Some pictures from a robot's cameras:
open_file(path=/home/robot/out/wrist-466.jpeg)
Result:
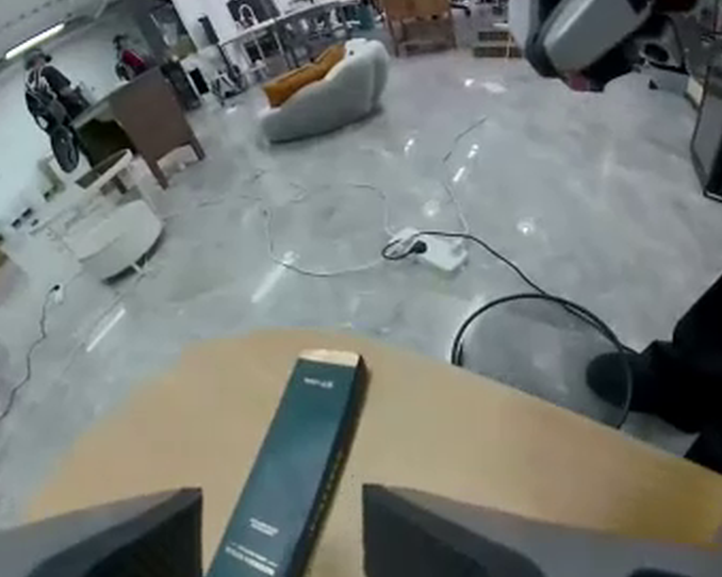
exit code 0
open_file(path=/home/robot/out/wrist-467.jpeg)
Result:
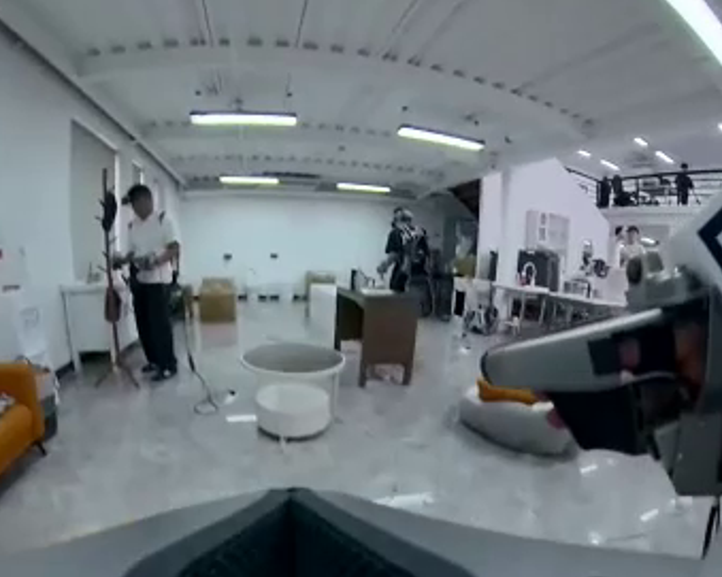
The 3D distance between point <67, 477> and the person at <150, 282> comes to 1.61 meters.
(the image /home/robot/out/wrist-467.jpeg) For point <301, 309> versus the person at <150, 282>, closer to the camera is the person at <150, 282>.
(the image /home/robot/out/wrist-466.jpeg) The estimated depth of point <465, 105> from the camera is 1.81 meters.
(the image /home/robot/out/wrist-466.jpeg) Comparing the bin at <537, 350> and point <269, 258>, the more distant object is point <269, 258>.
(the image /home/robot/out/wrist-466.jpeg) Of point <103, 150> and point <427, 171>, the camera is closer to point <427, 171>.
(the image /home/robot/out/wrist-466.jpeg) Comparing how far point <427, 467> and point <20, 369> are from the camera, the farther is point <20, 369>.
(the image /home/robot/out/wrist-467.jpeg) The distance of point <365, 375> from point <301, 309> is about 3.51 meters.
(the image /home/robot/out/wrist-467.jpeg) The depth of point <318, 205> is 5.87 meters.
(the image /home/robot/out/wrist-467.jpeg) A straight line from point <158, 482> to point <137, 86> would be 3.67 meters long.
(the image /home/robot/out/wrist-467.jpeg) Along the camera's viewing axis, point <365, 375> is 2.53 meters out.
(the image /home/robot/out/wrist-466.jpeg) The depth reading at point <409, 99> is 2.05 meters.
